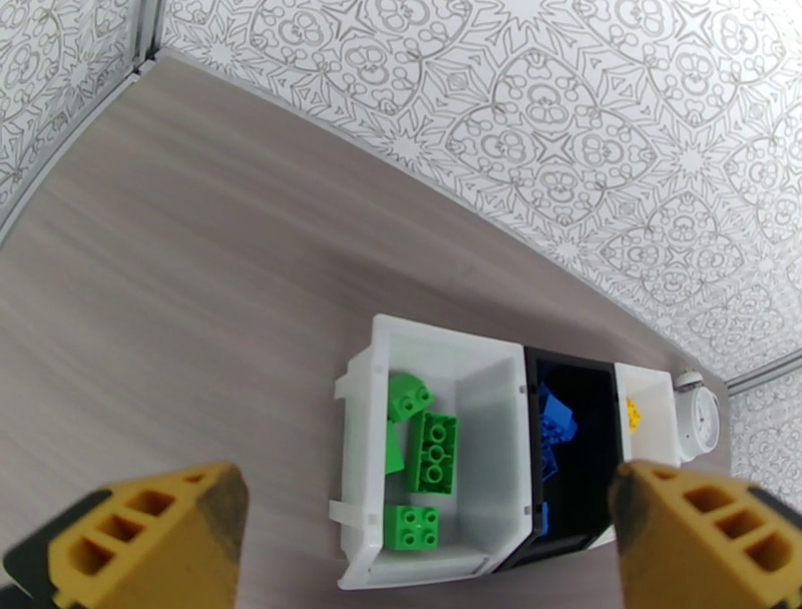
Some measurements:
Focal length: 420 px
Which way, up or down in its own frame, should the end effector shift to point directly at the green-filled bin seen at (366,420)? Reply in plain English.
The gripper should go down.
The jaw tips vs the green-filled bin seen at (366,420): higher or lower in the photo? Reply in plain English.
The jaw tips are lower in the photo.
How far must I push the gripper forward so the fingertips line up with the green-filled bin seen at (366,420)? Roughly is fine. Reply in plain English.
Looks like 114 mm.
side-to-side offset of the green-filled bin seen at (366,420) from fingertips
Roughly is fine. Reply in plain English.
33 mm left, roughly.
